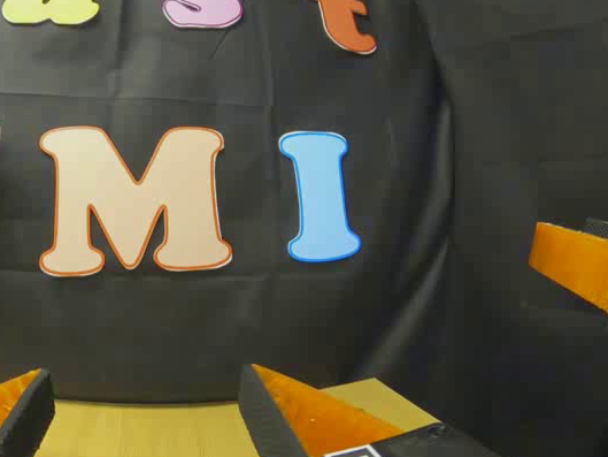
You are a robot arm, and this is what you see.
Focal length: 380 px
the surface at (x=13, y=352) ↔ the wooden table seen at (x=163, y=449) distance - 350 mm
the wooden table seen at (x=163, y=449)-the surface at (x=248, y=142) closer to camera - the wooden table seen at (x=163, y=449)
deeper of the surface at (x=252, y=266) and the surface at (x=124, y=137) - the surface at (x=252, y=266)
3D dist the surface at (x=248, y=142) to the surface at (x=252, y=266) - 258 mm
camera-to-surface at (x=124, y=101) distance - 552 mm
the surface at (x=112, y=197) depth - 549 mm
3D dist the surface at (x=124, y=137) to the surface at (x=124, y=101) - 77 mm
